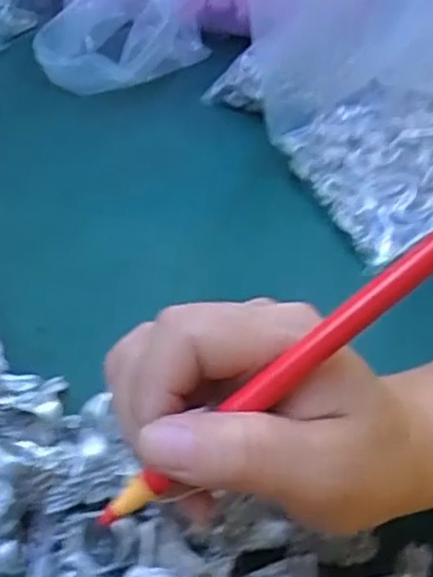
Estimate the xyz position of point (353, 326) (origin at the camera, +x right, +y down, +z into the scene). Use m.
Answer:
(0.038, 0.011, 0.211)

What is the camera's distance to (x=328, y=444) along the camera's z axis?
0.211 meters

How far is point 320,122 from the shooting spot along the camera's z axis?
0.469 meters

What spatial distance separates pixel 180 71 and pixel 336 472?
0.410 m

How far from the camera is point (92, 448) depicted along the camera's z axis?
0.296 meters

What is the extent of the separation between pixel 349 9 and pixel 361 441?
331mm

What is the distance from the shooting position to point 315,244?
466 millimetres

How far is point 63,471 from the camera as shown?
0.293 metres

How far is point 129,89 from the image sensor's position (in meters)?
0.534

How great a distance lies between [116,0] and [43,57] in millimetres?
72

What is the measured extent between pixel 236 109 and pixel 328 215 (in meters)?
0.131

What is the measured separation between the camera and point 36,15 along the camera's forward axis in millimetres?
633

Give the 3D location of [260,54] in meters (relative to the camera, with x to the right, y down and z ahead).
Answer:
(0.030, -0.164, 0.500)

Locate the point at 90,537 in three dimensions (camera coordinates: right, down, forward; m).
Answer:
(-0.052, 0.101, 0.292)

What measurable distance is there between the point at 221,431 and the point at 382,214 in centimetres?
25.6

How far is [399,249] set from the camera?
0.422 m

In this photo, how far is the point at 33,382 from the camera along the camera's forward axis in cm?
36.0
